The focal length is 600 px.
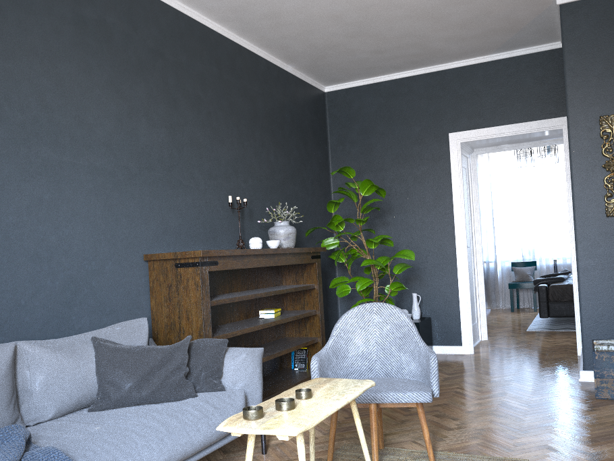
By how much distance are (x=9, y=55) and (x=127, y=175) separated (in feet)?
3.21

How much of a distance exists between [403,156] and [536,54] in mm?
1618

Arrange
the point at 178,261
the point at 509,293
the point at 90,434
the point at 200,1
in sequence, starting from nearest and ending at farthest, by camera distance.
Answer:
the point at 90,434 → the point at 178,261 → the point at 200,1 → the point at 509,293

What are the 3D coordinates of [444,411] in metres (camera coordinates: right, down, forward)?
(0.93, 1.21, 3.99)

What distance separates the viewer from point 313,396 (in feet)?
7.59

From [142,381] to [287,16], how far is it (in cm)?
317

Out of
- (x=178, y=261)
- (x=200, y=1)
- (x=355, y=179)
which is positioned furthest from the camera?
(x=355, y=179)

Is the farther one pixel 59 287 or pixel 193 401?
pixel 59 287

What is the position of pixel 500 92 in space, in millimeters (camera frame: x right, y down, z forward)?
(1932, -1381, 6042)

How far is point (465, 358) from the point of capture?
5.89 metres

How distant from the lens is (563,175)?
9988 mm

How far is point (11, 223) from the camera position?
2992 mm

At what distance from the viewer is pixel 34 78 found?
3.20 meters

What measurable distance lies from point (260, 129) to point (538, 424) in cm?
330

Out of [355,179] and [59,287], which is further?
[355,179]

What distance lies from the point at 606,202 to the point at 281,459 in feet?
10.3

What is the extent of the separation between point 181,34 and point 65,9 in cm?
112

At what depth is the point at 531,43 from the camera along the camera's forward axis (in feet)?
19.0

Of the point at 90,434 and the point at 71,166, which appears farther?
the point at 71,166

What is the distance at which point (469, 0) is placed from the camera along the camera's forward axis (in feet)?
15.4

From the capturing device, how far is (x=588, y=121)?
4663mm

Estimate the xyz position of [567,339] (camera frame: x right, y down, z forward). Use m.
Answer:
(2.91, 1.22, 6.67)

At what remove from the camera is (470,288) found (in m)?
6.65
